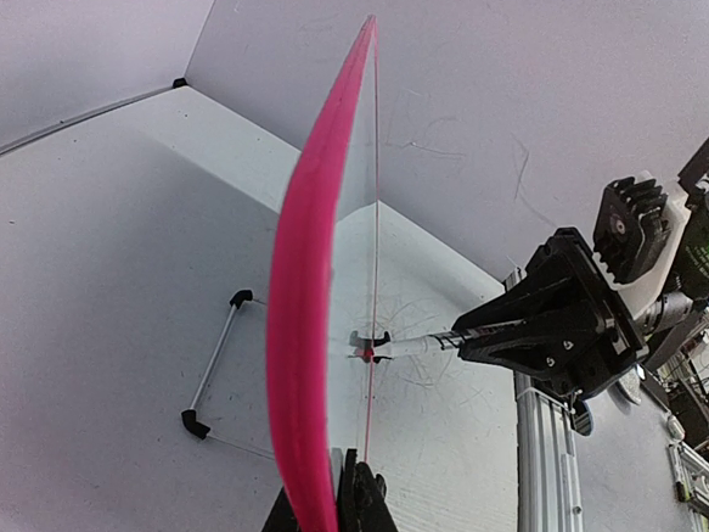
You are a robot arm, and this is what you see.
In terms of distance to the camera, between the spot at pixel (229, 169) and the spot at pixel (505, 504) the larger belongs to the spot at pixel (229, 169).
The direct distance between the spot at pixel (229, 169) and the spot at pixel (641, 276) works out to 51.5 cm.
The spot at pixel (7, 214) has a depth from the camera of 30.7 cm.
The camera is separated from the spot at pixel (641, 276) by 19.3 cm.
From the viewpoint of this photo, the spot at pixel (390, 448) is 36.8 cm away.
The spot at pixel (390, 448) lies at a distance from the spot at pixel (7, 214) of about 44.3 cm.
Along the camera's viewing axis, the spot at pixel (525, 56) is 58.3 cm out.
The spot at pixel (380, 412) sits 39.4 cm from the camera.
